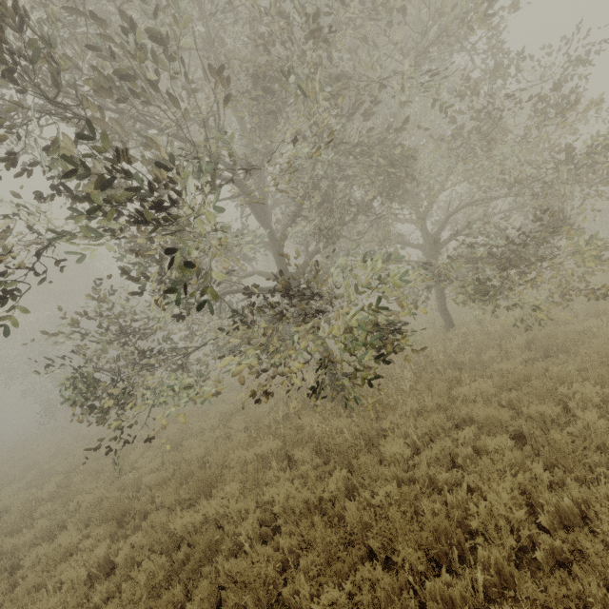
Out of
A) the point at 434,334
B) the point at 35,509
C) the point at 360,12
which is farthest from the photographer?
the point at 434,334

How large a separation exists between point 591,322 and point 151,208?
36.4ft

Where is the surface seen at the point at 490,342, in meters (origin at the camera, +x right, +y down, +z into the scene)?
(5.78, 1.17, 9.46)

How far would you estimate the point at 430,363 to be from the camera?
9711mm

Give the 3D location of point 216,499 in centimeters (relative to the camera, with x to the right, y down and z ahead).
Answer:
(-177, 390, 611)

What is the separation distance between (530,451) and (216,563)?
17.8ft

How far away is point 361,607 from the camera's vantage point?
3295mm

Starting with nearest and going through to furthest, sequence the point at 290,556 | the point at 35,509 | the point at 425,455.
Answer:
the point at 290,556, the point at 425,455, the point at 35,509

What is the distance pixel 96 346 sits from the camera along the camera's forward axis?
26.1 feet

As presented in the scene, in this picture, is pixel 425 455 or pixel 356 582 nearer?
pixel 356 582

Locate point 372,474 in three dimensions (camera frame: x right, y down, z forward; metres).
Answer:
(1.23, 3.07, 5.50)

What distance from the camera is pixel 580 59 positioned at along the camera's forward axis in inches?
297

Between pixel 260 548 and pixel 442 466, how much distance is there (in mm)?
3363

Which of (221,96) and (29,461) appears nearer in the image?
(221,96)

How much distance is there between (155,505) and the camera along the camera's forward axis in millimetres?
7438

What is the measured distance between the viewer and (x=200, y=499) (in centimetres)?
702

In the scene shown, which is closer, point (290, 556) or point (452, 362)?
point (290, 556)

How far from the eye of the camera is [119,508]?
7320 mm

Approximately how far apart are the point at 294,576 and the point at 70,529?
266 inches

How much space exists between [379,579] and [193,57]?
45.6 feet

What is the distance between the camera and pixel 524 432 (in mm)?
5340

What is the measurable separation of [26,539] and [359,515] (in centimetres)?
911

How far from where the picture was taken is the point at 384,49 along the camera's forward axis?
9.66m
